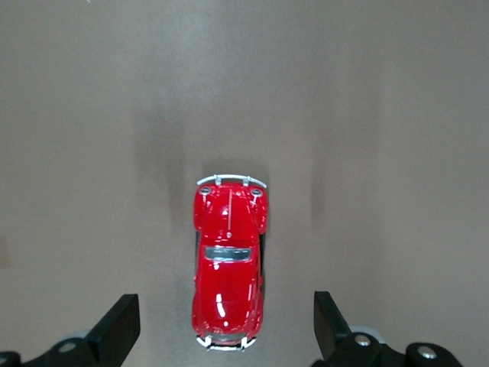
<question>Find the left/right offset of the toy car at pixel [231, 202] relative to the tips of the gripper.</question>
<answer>0.002 m to the right.</answer>
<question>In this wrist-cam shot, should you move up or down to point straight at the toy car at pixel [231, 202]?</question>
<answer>Up.</answer>
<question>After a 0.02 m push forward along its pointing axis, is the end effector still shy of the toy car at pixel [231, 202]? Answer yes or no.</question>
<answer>No.</answer>
